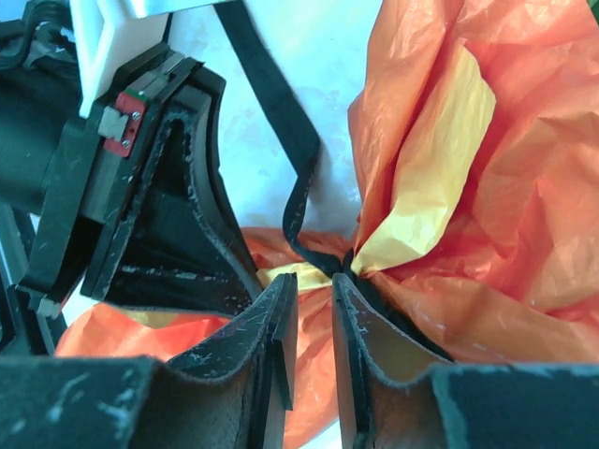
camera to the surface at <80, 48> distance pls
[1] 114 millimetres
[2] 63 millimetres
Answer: [1]
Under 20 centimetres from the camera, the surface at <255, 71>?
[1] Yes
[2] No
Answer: [2]
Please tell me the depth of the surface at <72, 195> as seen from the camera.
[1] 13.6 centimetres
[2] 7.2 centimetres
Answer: [1]
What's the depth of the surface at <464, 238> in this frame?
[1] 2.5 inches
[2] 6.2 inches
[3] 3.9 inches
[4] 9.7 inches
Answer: [2]
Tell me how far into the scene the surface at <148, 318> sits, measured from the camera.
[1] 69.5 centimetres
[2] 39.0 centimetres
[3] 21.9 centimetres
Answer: [3]
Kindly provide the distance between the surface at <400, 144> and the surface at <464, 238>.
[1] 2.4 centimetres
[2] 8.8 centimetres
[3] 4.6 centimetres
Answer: [3]
